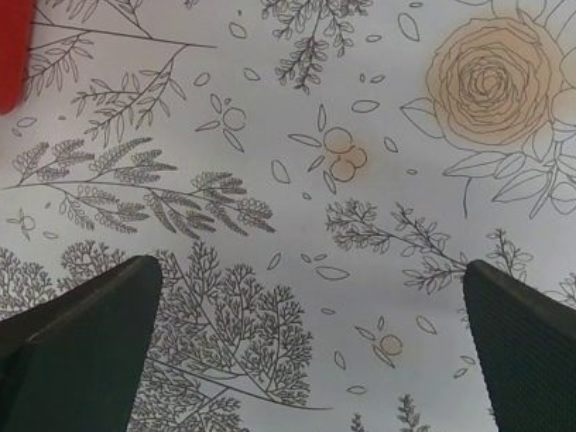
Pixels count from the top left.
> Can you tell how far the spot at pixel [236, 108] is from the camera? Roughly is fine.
Close to 19 centimetres.
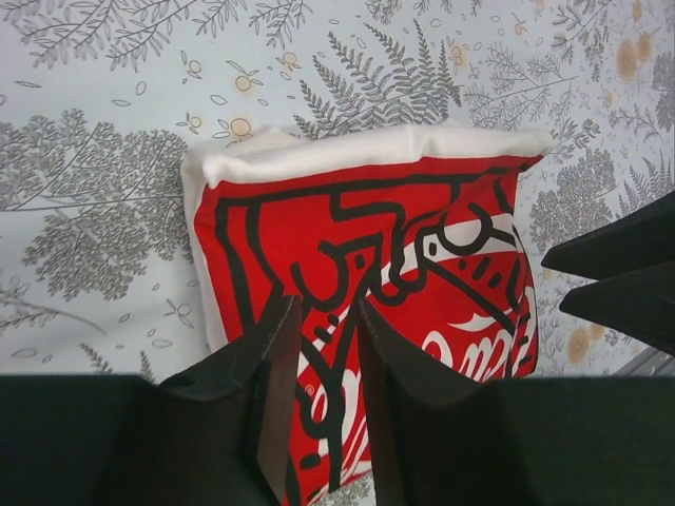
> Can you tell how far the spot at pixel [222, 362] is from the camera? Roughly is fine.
Close to 9 centimetres.
